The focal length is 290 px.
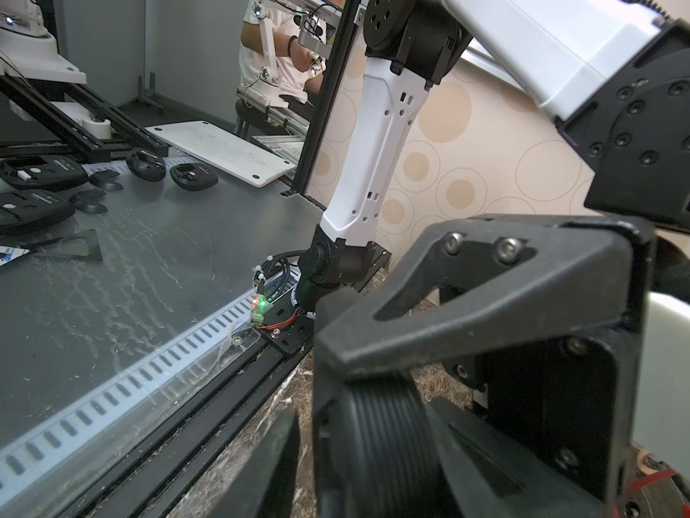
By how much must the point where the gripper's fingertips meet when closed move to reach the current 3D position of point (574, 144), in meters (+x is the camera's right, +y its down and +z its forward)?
(0.115, -0.105, 0.050)

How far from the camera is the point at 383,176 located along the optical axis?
0.341 meters

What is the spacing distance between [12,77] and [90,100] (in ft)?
0.367

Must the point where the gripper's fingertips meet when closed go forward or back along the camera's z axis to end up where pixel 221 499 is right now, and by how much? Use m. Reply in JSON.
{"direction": "back", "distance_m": 0.034}

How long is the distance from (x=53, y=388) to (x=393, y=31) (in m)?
0.438

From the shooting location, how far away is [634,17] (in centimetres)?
12.9

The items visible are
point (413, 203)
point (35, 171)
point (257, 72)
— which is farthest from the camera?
point (257, 72)

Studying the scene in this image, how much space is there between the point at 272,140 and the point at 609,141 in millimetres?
1004

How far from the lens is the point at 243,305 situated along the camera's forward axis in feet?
1.423

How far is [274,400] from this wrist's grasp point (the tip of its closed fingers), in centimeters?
29.0

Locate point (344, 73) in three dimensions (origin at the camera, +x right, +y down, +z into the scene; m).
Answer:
(0.001, -0.380, 0.634)

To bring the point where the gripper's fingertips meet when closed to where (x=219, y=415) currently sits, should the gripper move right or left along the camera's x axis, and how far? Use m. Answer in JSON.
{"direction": "left", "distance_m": 0.138}

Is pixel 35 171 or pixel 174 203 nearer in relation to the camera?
pixel 35 171

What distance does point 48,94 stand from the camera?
0.656m

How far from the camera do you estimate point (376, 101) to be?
0.987 ft

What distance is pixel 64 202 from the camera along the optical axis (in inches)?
16.37

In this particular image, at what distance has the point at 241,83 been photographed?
4.082ft

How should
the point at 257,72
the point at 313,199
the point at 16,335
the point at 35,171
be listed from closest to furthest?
the point at 16,335, the point at 35,171, the point at 313,199, the point at 257,72

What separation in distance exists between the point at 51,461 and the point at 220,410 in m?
0.128

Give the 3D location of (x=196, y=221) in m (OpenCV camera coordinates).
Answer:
(-0.263, -0.062, 0.525)

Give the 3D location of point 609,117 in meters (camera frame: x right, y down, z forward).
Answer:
(0.126, -0.063, 0.132)

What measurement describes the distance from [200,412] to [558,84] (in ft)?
1.301

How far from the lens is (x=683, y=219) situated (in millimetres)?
114

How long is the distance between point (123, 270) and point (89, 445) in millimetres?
207

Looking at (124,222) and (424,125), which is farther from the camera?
(424,125)

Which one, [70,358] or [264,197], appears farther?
[264,197]

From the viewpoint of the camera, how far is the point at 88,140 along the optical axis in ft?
1.798
